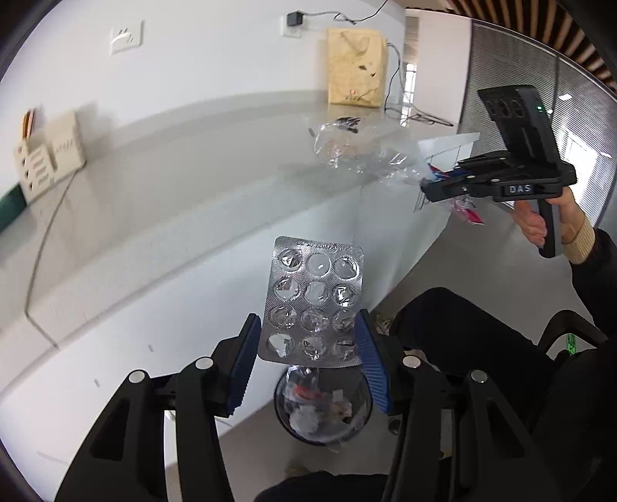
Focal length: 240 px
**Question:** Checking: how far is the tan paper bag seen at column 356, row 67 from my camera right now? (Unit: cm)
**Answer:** 66.0

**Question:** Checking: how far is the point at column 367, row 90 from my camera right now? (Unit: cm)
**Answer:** 70.8

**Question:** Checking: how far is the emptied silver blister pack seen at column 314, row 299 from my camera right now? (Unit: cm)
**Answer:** 12.9

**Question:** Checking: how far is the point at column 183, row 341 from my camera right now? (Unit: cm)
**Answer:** 19.1

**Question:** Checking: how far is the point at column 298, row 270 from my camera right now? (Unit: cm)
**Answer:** 13.3

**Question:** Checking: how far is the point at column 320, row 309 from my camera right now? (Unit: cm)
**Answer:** 12.8

